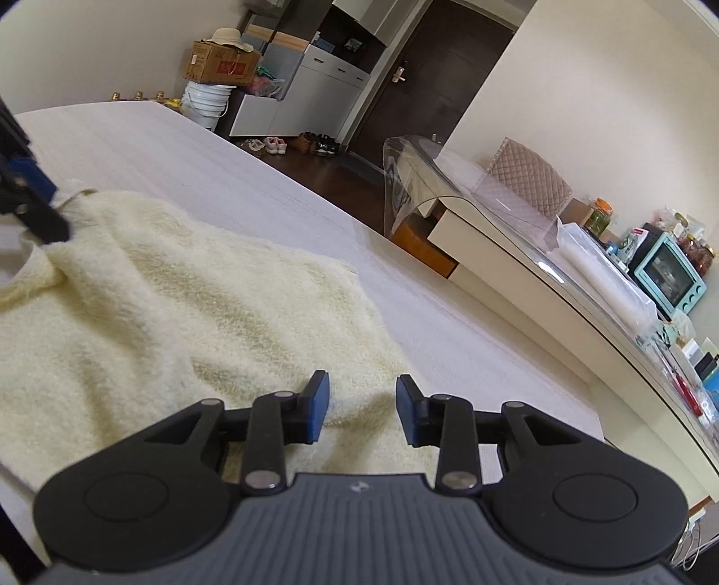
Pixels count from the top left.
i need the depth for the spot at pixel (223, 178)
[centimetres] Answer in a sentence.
The depth is 30.6 centimeters.
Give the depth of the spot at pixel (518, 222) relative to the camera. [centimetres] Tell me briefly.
37.7 centimeters.
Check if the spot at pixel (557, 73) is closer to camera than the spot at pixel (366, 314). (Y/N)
N.
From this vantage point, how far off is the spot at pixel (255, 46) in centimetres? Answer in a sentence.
I'd estimate 179.0 centimeters.
